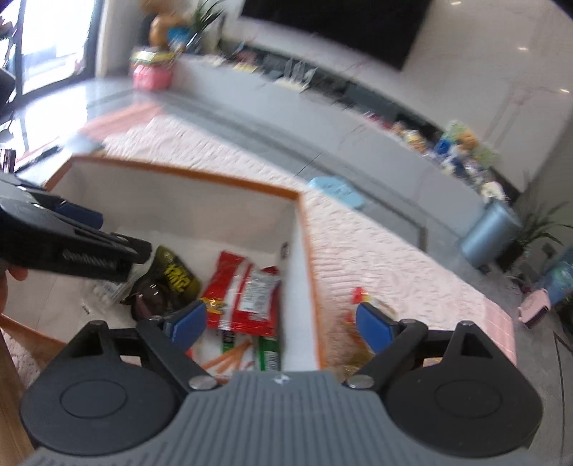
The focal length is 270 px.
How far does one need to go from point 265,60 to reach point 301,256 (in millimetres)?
1959

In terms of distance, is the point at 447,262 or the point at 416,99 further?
the point at 416,99

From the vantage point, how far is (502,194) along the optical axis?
1261 millimetres

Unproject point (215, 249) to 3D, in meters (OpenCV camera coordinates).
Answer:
(-0.092, 0.010, 0.360)

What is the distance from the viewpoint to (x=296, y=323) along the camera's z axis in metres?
0.245

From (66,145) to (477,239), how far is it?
6.162 feet

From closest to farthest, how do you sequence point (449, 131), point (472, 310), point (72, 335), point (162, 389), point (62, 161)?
1. point (162, 389)
2. point (72, 335)
3. point (62, 161)
4. point (472, 310)
5. point (449, 131)

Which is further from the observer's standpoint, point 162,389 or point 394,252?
point 394,252

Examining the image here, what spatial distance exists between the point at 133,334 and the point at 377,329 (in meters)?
0.099

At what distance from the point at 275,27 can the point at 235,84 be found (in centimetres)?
53.9

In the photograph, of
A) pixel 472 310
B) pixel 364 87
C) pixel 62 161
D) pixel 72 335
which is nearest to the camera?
pixel 72 335

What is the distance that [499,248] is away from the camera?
123.0cm

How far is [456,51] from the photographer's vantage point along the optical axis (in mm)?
1070

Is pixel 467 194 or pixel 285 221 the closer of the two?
pixel 285 221

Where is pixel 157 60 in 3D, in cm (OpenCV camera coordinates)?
(-95.7, -139.1, 154.2)

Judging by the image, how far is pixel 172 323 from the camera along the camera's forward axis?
0.318ft

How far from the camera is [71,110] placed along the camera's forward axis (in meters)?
1.354

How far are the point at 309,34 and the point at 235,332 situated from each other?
1.837 metres

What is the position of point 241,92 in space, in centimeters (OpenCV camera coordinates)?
(-28.5, -103.3, 163.9)

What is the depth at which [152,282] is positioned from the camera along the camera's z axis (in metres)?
0.268

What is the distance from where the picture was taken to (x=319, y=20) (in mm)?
1272

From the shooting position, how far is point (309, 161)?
1.541 metres

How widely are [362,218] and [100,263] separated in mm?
491
